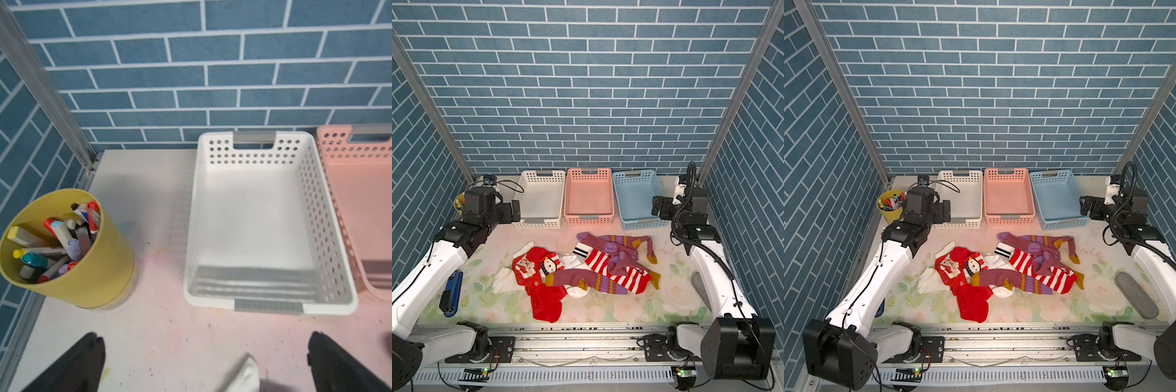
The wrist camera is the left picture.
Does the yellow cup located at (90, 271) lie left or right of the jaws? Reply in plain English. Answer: To grasp the yellow cup located at (90, 271), the jaws have to slide left.
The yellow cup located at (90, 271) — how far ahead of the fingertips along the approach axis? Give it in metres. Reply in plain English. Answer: Depth-wise, along the approach, the yellow cup located at (90, 271) lies in front of the fingers by 0.126 m.
